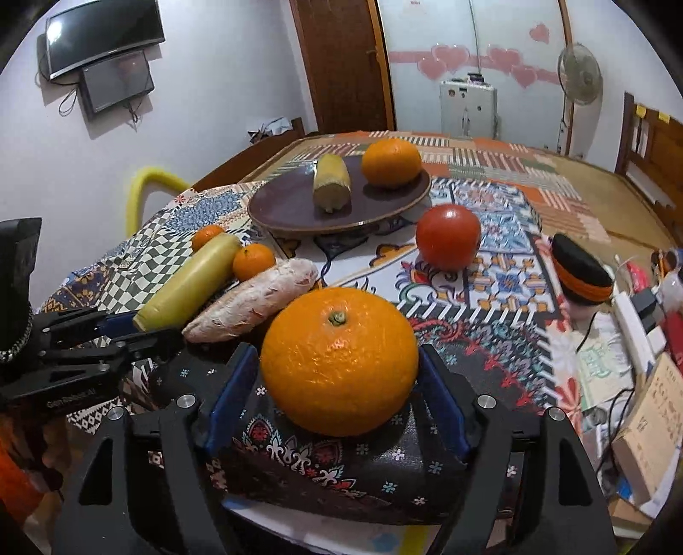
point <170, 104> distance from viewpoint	105.0 cm
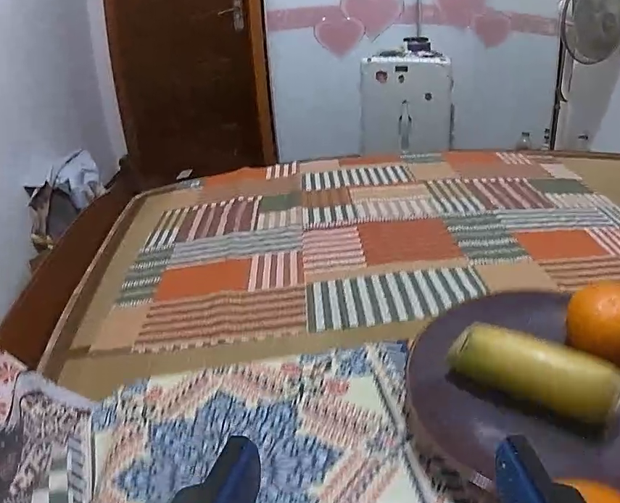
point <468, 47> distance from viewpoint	191.5 cm
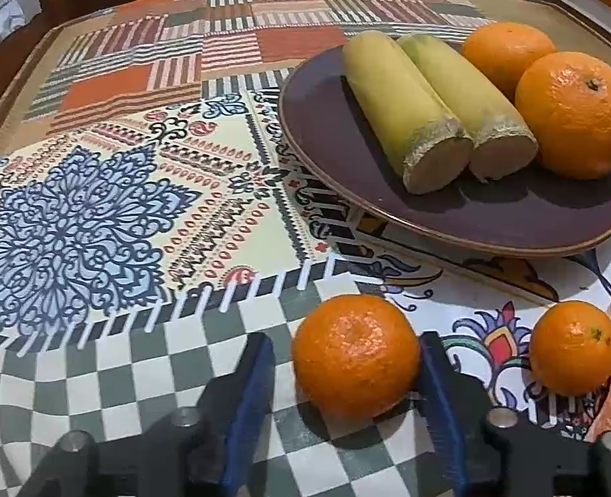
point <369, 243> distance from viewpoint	16.1 cm
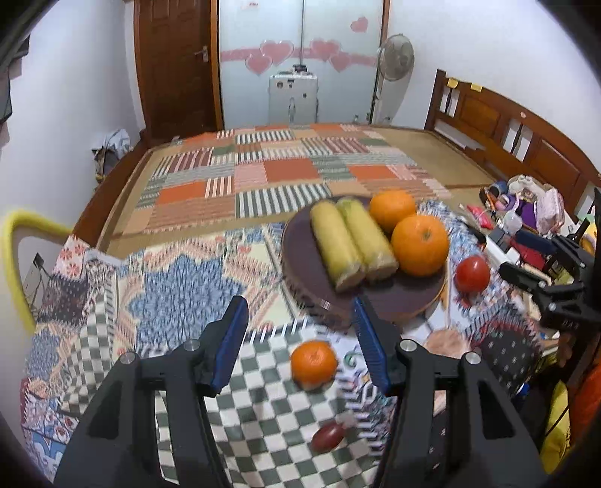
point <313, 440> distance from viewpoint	12.3 cm
